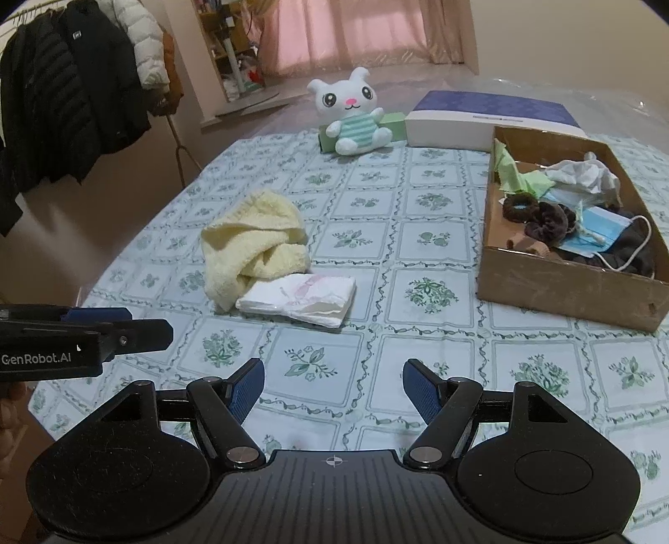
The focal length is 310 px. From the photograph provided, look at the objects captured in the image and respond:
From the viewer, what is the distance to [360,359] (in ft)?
0.880

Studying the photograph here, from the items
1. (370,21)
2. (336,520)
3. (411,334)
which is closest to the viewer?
(336,520)

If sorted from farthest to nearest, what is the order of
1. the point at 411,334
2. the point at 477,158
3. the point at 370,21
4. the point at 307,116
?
the point at 370,21 → the point at 307,116 → the point at 477,158 → the point at 411,334

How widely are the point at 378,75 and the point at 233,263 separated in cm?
160.4

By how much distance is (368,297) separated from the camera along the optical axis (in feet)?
1.034

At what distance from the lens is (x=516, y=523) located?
0.111ft

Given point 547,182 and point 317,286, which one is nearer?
point 317,286

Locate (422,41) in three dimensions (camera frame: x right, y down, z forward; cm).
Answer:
(56.3, -156.8, 146.2)

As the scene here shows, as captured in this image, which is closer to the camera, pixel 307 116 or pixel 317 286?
pixel 317 286

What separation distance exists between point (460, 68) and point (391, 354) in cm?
173.4

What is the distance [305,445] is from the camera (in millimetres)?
223

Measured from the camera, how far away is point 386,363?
0.850 feet

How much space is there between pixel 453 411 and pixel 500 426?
0.143 metres

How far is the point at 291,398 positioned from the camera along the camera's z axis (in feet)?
0.839

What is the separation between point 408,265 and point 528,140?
1.117 ft

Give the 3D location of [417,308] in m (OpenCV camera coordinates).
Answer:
(0.080, 0.017, 0.291)

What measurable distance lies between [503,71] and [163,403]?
151.2 cm

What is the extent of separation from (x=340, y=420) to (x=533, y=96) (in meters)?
1.111

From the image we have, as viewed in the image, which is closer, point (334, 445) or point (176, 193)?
point (334, 445)

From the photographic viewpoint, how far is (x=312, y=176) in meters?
0.539

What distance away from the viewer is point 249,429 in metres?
0.241

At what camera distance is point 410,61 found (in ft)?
5.262

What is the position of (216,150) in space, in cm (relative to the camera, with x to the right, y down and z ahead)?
(-68.9, -82.1, 163.5)
